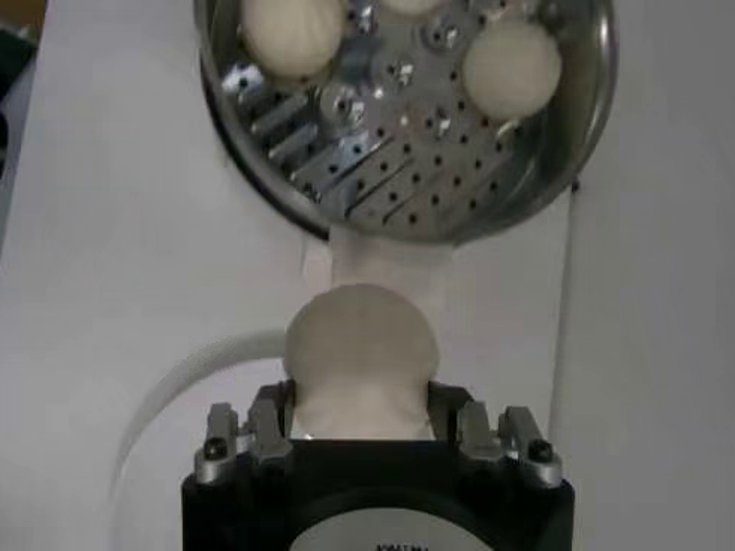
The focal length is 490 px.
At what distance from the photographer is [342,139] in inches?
15.06

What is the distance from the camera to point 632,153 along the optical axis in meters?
0.557

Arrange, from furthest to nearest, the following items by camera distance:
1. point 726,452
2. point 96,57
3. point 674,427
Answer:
1. point 96,57
2. point 674,427
3. point 726,452

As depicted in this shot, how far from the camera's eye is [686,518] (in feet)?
1.313

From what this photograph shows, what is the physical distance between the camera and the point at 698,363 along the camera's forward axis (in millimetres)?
414

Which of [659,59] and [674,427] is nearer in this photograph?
[674,427]

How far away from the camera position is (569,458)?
0.552 meters

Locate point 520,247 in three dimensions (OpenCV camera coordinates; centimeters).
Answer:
(17.5, -3.2, 57.7)

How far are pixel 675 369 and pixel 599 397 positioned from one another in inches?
4.26

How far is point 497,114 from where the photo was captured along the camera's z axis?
1.355 ft

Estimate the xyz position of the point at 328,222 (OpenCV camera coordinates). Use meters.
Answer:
(-0.028, -0.037, 0.340)

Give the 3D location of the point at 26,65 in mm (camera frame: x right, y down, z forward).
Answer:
(-704, -433, 961)

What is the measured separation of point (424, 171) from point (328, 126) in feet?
0.282

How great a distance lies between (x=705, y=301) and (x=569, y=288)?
0.581 ft

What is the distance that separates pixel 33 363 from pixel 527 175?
48.0 centimetres

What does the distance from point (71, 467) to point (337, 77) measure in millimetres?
430

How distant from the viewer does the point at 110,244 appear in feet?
1.527

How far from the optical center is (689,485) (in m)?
0.402

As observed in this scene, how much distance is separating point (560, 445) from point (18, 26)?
1.286m

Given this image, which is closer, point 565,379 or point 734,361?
point 734,361

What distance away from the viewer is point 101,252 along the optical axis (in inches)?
18.23

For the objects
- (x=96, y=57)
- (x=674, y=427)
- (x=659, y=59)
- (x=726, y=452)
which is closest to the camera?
(x=726, y=452)

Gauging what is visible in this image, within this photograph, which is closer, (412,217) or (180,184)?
(412,217)
